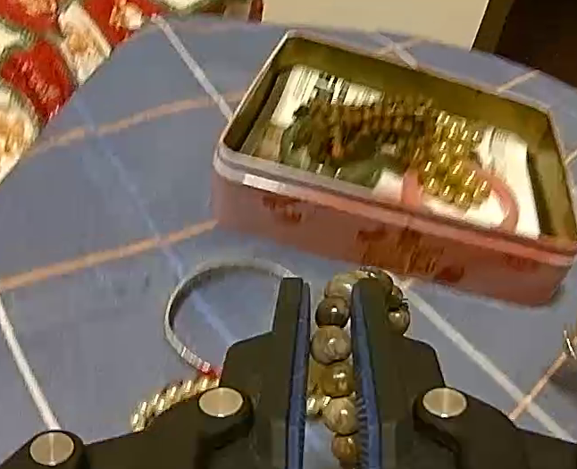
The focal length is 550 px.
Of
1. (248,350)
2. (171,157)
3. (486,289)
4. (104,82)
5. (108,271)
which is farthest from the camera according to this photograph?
(104,82)

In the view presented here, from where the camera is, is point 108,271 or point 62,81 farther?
point 62,81

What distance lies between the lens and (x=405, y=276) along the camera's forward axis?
0.289 m

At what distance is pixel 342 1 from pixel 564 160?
4.252 feet

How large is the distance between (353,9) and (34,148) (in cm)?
134.9

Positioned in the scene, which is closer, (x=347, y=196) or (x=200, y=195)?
(x=347, y=196)

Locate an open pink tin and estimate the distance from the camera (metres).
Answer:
[400, 244], 0.273 metres

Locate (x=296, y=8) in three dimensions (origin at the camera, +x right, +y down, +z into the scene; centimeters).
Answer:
(2.0, -65.0, 149.5)

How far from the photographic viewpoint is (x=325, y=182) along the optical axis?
0.858 ft

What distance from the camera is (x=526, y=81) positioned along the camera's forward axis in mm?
463

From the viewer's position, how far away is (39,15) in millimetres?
400

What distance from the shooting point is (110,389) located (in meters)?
0.212

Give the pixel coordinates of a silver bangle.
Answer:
[193,297]

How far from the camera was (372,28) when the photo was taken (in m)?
1.487

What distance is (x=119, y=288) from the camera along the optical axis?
0.248 meters

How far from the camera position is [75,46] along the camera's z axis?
1.264ft

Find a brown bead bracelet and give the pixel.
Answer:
(333, 369)

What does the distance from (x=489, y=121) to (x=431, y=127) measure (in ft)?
0.233

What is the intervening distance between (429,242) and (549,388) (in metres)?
0.099

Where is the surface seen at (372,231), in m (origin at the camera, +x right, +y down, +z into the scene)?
(0.042, -0.001, 0.271)
